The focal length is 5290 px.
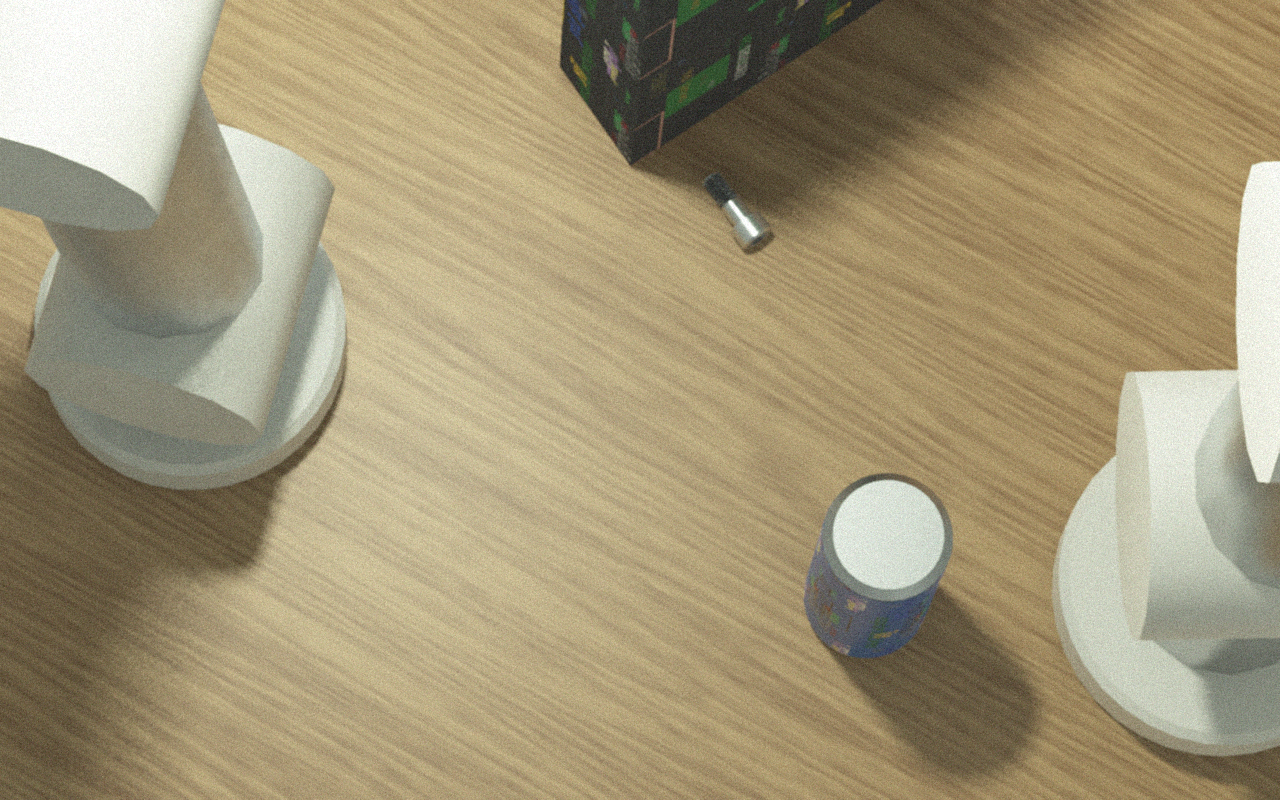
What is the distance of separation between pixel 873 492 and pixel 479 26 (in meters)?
0.32

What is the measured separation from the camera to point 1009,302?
2301mm

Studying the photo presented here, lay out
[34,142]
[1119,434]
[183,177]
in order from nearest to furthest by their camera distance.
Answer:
1. [34,142]
2. [183,177]
3. [1119,434]

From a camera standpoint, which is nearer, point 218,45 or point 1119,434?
point 1119,434

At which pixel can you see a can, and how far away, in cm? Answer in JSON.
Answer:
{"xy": [877, 565], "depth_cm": 213.5}

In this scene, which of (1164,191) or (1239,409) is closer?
(1239,409)

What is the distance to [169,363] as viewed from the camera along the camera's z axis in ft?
6.96

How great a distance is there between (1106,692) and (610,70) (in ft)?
1.10

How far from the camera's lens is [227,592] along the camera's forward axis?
2.26 metres

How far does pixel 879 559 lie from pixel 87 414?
13.85 inches

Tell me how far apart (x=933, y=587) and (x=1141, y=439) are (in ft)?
0.44

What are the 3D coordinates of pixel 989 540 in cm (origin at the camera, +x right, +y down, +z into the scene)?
(15.0, 6.0, 227.6)

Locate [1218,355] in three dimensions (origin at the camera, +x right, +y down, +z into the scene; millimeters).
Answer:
(251, -19, 2298)

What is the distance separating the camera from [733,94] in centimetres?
230.9

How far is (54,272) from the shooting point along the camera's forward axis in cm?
217.7

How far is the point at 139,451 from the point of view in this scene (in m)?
2.24

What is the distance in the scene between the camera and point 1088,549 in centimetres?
224.1

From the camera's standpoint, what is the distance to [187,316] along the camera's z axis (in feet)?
6.89
